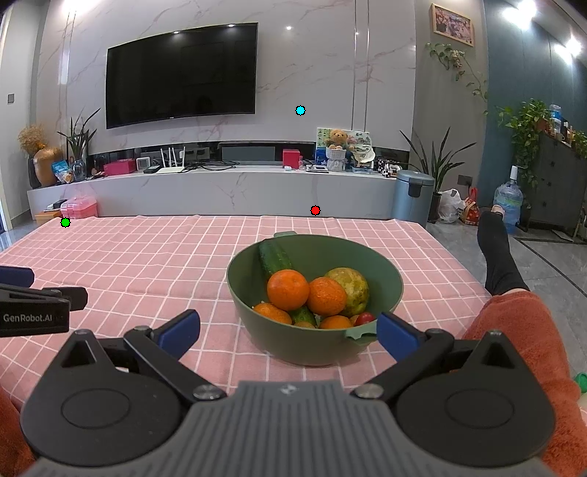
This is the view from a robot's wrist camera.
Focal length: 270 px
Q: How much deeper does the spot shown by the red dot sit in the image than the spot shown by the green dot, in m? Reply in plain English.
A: Around 1.20 metres deeper.
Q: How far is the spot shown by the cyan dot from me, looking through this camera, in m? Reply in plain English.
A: About 1.76 metres from the camera.
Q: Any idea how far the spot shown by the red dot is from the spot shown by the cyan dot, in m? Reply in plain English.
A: 0.72 metres
